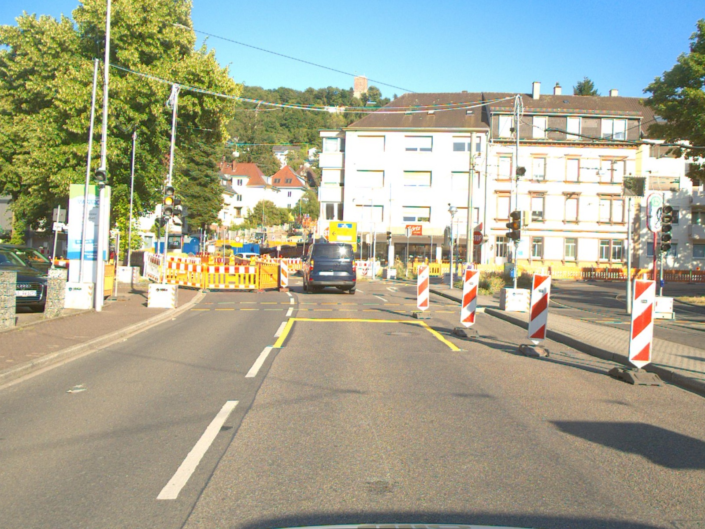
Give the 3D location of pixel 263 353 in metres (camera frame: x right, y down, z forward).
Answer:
(-1.38, 1.32, 11.15)

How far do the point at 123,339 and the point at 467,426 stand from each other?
8618 mm

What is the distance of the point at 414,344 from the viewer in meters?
12.5

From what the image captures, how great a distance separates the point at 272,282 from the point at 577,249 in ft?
127

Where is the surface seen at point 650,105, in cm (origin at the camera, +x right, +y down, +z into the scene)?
(1218, -620, 2864)

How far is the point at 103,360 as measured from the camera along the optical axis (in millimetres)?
10685

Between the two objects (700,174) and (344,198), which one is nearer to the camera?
(700,174)

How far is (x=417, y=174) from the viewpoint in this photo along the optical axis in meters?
63.0

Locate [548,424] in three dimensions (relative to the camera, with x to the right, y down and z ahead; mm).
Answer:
(1850, 1442, 6675)

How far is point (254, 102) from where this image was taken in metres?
19.0

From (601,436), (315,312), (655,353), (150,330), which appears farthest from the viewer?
(315,312)

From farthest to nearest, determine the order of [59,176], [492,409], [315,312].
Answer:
[59,176]
[315,312]
[492,409]

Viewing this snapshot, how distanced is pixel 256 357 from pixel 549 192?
54.7 meters

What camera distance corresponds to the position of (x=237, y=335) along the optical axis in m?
13.8

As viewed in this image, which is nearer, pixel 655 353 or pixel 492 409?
pixel 492 409

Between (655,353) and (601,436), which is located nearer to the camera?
(601,436)

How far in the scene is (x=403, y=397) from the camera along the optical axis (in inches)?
309

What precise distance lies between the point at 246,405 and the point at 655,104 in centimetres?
2611

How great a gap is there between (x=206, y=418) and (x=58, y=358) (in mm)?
4762

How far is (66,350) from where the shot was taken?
11051 millimetres

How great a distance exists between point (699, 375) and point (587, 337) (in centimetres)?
450

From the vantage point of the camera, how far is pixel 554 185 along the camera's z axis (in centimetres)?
6152

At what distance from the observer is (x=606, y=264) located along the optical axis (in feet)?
187
